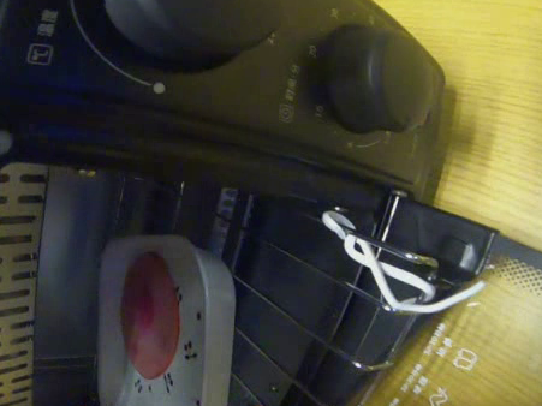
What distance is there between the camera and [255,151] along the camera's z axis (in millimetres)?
99

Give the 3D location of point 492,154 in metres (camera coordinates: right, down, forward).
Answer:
(0.102, -0.028, 0.152)

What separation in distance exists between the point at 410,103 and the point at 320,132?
1.22 inches

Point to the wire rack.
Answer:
(291, 321)

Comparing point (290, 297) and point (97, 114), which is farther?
point (290, 297)

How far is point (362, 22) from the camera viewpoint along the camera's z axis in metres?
0.11

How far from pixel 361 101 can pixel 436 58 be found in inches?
4.54

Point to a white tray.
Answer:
(167, 363)

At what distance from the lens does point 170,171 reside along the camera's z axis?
87 millimetres

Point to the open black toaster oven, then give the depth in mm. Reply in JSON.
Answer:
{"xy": [164, 127], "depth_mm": 82}

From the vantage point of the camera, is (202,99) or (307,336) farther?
(307,336)

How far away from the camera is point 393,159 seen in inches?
5.24

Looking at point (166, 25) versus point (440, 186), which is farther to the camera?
point (440, 186)

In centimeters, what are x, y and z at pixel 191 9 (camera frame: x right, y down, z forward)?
(-1.3, -4.5, 6.7)

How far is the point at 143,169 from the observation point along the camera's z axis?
3.28 inches

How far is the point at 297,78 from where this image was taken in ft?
0.33

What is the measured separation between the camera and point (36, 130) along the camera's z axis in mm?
66

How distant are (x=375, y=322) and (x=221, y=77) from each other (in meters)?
0.11

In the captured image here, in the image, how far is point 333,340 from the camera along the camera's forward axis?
153 mm

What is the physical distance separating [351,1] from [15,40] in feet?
0.32
